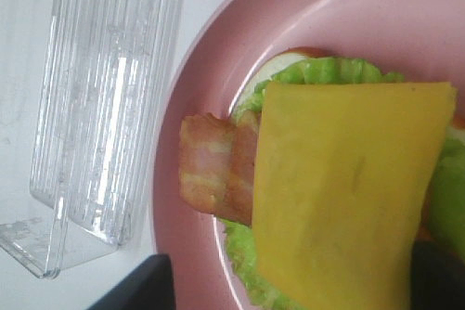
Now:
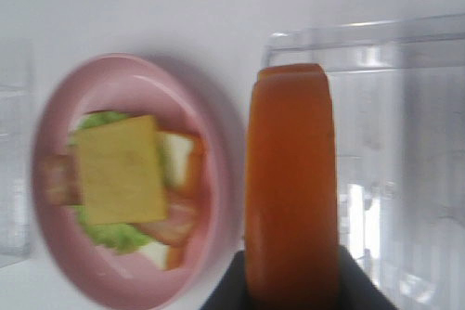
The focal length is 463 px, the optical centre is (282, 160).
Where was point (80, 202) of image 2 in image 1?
[242, 222]
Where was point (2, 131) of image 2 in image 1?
[120, 43]
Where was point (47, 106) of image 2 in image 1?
[217, 20]
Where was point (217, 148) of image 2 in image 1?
out of view
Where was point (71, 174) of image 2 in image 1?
[237, 162]
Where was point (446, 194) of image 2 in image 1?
out of view
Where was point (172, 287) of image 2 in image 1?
out of view
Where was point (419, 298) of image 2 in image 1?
out of view
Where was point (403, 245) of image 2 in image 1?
out of view
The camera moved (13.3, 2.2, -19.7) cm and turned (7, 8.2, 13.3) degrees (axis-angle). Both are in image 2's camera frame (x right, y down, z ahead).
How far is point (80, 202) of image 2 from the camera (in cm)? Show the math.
Same point in image 1: (242, 222)
Lens distortion: small
Without the rotation = (242, 222) rotated by (-7, -8.2, -13.3) degrees = (196, 298)
Parallax in x = 196 - 80 = 116 px
Pixels from centre = 196 - 282 = -86 px
Depth = (focal length * move right - pixels from centre * move ahead) / parallax = (463 * 13.3 - (-86) * (-19.7)) / 116 = (6157.9 - 1694.2) / 116 = 4463.7 / 116 = 38.5 cm
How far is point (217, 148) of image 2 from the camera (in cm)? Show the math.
Same point in image 1: out of view, so can't triangulate
Depth by eye ~ 33.7 cm
